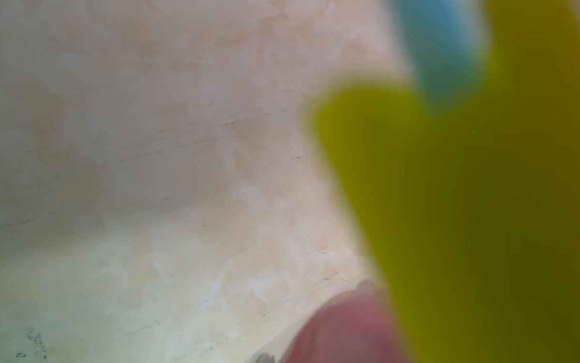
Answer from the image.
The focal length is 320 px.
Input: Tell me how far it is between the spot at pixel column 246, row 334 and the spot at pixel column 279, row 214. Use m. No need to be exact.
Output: 0.08 m.
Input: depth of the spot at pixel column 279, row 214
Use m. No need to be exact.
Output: 0.24 m.
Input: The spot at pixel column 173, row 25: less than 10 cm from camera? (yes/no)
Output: No.
